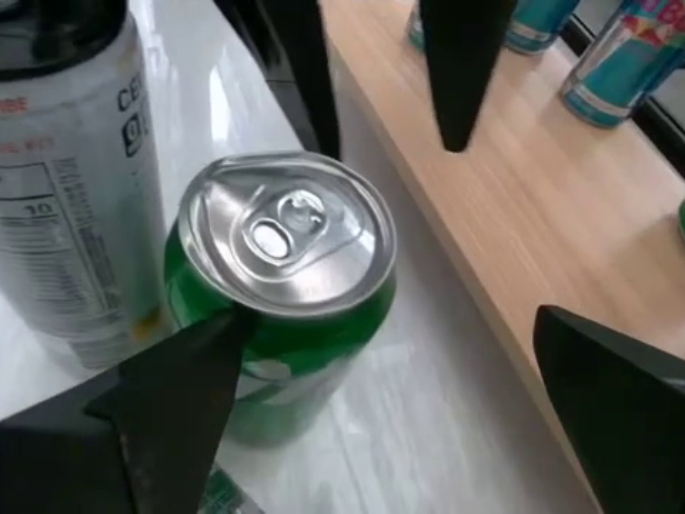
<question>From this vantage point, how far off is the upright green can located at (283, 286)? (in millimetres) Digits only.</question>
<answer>106</answer>
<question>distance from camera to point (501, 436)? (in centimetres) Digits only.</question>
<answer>23.1</answer>
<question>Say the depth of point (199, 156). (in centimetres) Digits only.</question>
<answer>28.8</answer>
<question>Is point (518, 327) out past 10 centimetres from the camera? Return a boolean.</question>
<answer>True</answer>
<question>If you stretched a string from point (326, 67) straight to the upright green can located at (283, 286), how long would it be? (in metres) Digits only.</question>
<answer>0.062</answer>
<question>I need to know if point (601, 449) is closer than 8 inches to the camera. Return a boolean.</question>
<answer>True</answer>
